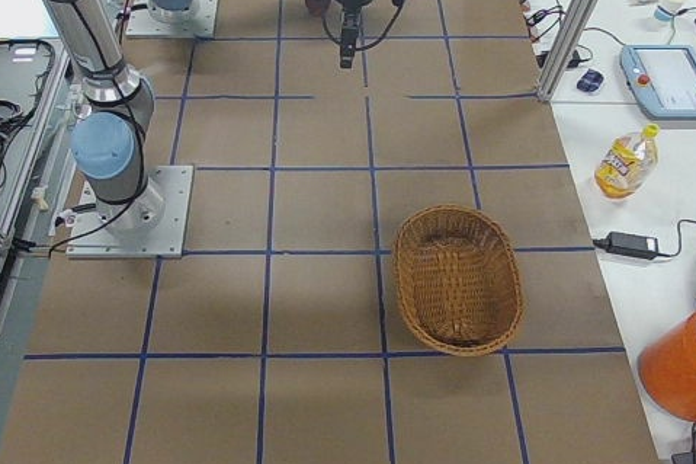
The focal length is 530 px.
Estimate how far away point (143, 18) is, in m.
1.56
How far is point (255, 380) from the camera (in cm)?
103.7
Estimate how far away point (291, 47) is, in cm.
151.7
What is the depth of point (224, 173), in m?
1.29
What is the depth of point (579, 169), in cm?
139.4
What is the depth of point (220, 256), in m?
1.18
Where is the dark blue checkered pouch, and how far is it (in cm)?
(590, 80), 152.4 cm
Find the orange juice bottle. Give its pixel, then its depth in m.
(628, 159), 1.265 m
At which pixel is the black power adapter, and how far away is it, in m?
(641, 246), 1.254 m
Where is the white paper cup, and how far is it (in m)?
(670, 2), 1.627 m
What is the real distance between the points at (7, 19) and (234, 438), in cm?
290.3
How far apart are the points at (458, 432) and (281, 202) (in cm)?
63.6
